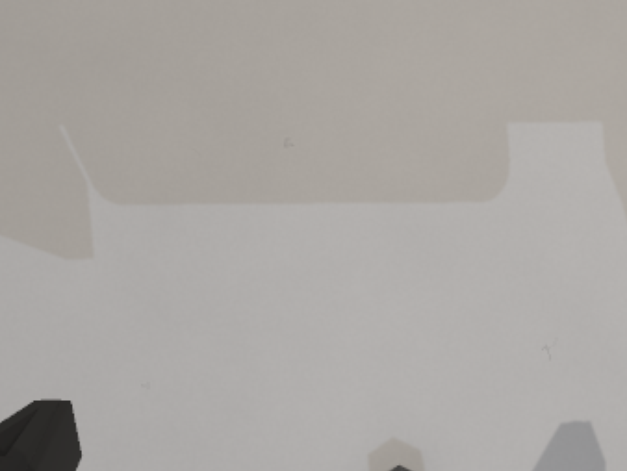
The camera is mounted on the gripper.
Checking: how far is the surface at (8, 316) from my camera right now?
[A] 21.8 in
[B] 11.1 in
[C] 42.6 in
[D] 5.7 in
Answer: D
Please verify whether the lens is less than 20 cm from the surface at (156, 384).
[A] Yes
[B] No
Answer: A
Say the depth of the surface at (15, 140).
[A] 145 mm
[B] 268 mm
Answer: A
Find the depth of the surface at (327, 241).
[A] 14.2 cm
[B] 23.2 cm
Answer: A
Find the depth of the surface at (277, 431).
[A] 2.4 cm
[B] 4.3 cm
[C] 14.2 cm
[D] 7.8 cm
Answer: C
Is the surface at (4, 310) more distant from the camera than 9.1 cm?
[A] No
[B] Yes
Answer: B
